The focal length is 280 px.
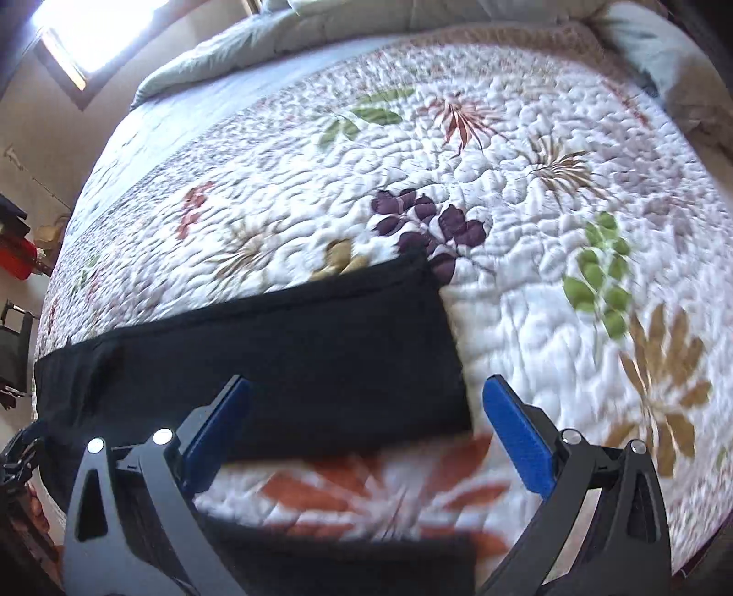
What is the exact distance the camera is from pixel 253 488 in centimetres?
14.0

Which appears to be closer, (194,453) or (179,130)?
(194,453)

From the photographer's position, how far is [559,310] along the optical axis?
0.480 ft

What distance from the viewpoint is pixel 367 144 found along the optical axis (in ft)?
0.76

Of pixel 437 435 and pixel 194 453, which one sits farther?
pixel 437 435

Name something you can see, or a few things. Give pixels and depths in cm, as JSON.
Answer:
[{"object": "bed", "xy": [526, 321], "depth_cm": 15.1}]

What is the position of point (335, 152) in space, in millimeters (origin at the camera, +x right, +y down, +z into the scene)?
(-29, -138, 233)

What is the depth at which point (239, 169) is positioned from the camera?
26.6 cm

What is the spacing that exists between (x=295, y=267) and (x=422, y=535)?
0.19m

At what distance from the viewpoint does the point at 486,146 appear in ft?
0.67

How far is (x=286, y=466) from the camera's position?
14.2 cm

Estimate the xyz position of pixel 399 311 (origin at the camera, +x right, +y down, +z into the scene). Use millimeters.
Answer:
(18, 5, 159)

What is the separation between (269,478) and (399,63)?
45.6 cm

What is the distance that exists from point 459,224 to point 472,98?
170mm

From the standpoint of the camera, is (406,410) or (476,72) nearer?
(406,410)

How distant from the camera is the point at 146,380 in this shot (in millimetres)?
184

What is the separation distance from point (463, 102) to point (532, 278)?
0.675 ft

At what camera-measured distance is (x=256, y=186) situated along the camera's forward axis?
0.795 feet
